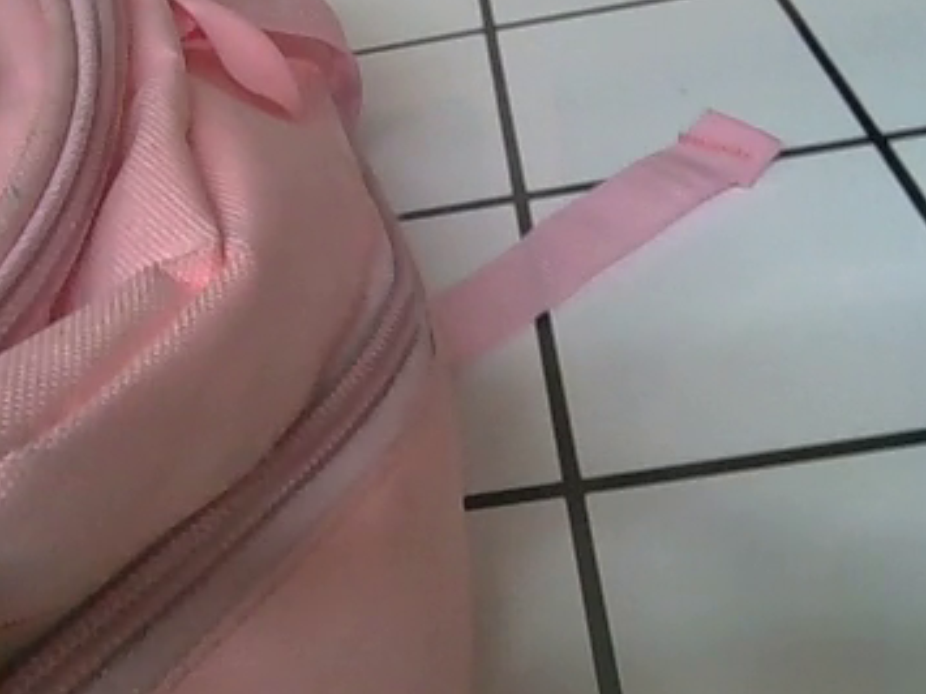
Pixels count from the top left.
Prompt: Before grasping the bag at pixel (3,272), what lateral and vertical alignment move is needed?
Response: Left by 5.3 cm, then up by 1.2 cm.

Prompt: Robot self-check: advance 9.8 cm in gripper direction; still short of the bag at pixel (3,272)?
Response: No.

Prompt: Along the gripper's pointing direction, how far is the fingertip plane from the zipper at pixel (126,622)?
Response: 1.6 cm.

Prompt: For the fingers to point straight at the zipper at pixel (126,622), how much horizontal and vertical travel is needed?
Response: Left by 3.6 cm, then down by 1.9 cm.

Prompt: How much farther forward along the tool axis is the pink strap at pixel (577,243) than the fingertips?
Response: 17.4 cm.

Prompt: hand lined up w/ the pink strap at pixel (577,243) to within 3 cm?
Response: No.

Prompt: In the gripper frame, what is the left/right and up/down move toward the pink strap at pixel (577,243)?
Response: Right by 3.8 cm, then down by 5.2 cm.

